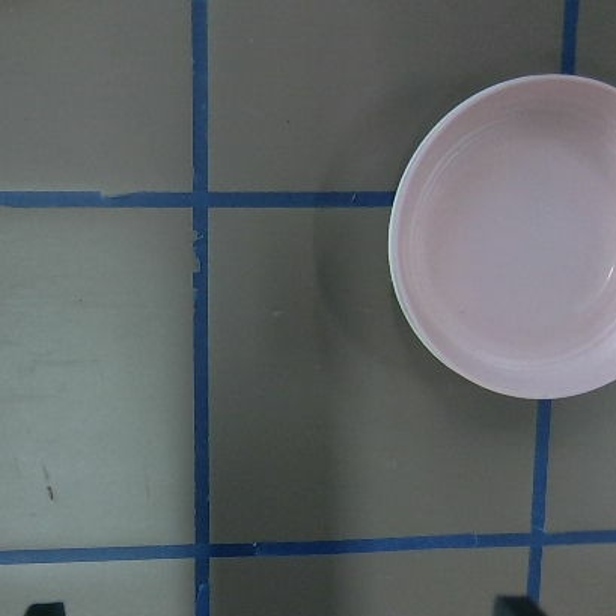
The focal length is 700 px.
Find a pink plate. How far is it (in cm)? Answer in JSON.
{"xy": [542, 249], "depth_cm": 47.1}
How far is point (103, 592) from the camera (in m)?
0.493
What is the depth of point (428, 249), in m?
0.462
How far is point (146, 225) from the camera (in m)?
0.459
